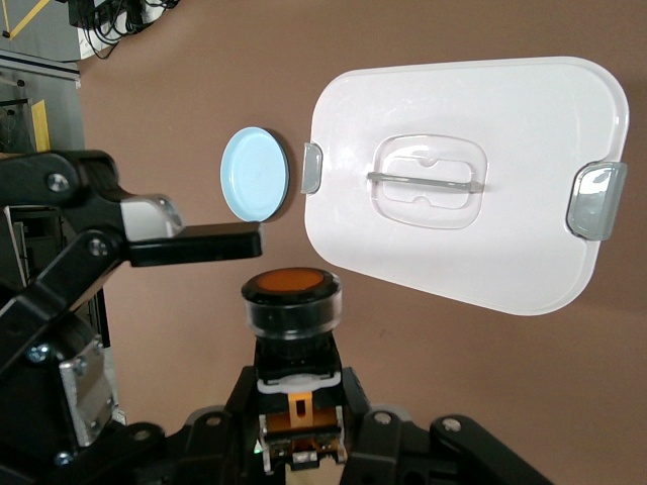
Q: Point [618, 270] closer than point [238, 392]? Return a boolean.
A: false
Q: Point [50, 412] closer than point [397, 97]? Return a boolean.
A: true
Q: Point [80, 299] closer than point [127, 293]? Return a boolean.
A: true
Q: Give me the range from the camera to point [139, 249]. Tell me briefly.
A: I'd say 15.0 centimetres.
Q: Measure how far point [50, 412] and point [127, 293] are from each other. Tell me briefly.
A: I get 113.6 centimetres.
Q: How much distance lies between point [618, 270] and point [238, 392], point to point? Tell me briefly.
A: ~48.5 centimetres
